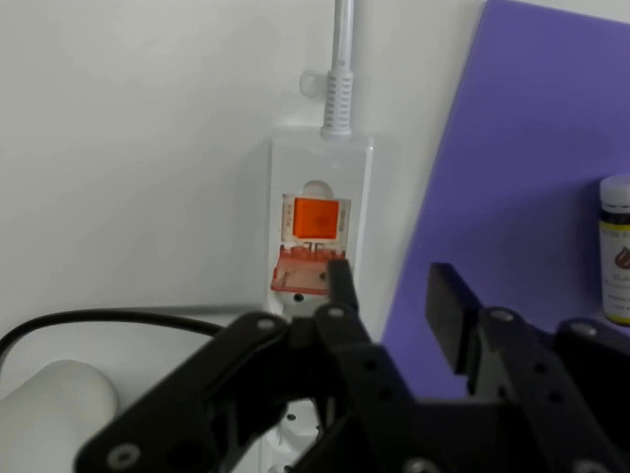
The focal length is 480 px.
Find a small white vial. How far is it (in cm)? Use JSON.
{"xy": [627, 189], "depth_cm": 23.1}
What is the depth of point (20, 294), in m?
0.315
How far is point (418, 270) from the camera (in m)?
0.279
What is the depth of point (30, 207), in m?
0.291
